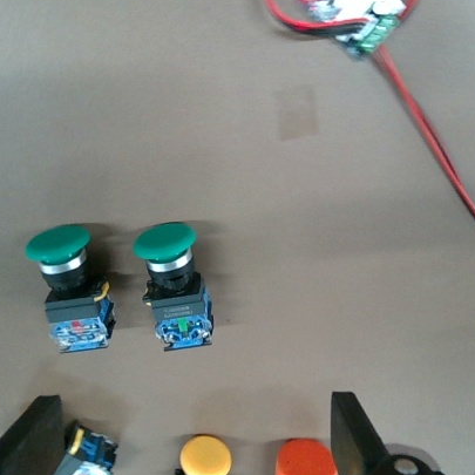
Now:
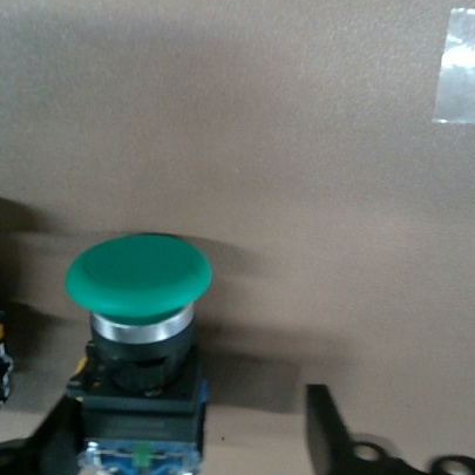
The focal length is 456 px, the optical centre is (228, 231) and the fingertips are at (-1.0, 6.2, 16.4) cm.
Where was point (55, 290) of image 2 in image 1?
[127, 261]
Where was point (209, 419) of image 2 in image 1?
[216, 312]
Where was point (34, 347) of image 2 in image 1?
[123, 292]
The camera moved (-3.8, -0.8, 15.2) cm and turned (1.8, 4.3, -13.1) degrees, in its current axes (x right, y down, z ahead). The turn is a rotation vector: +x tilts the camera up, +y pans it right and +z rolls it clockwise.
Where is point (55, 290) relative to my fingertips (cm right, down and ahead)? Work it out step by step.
Match in image 1: (127, 261)
Lens distortion: small
Corrected for the turn = (127, 261) rotated by (-1.8, -4.3, 13.1) degrees = (85, 248)
Shift in y = 248 - 290 = -42 px
Pixels from centre = 248 - 231 = 17 px
Depth = (focal length * move down - pixels from centre * move ahead) / shift = (456 * (-0.8) - 17 * 15.2) / (-42) = (-364.8 - 258.4) / (-42) = -623.2 / (-42) = 14.8 cm
Right of the camera = (x - centre x) * depth / focal length = (55 - 228) * 14.8 / 456 = -5.6 cm
Down from the camera = (y - centre y) * depth / focal length = (290 - 231) * 14.8 / 456 = 1.9 cm
Offset = (right, down, depth) - fingertips = (-5.6, 1.9, 14.8) - (-1.0, 6.2, 16.4) = (-4.6, -4.3, -1.6) cm
Between the fingers? no
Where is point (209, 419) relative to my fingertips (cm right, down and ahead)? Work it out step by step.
Match in image 1: (216, 312)
Lens distortion: small
Corrected for the turn = (216, 312) rotated by (-1.8, -4.3, 13.1) degrees = (162, 318)
Shift in y = 318 - 419 = -101 px
Pixels from centre = 318 - 231 = 87 px
Depth = (focal length * move down - pixels from centre * move ahead) / shift = (456 * (-0.8) - 87 * 15.2) / (-101) = (-364.8 - 1322.4) / (-101) = -1687.2 / (-101) = 16.7 cm
Right of the camera = (x - centre x) * depth / focal length = (209 - 228) * 16.7 / 456 = -0.7 cm
Down from the camera = (y - centre y) * depth / focal length = (419 - 231) * 16.7 / 456 = 6.9 cm
Offset = (right, down, depth) - fingertips = (-0.7, 6.9, 16.7) - (-1.0, 6.2, 16.4) = (0.3, 0.7, 0.3) cm
Between the fingers? yes
